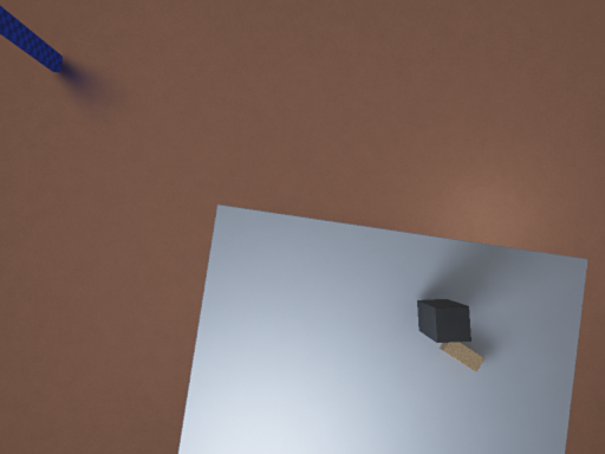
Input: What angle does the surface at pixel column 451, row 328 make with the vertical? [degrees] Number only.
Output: 90
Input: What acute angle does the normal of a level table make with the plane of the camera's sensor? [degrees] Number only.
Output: 87
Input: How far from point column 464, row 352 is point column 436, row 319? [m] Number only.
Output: 0.174
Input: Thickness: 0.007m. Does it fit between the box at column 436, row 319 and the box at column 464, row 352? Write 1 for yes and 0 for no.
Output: 1
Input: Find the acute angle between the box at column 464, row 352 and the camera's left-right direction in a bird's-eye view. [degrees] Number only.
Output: 33
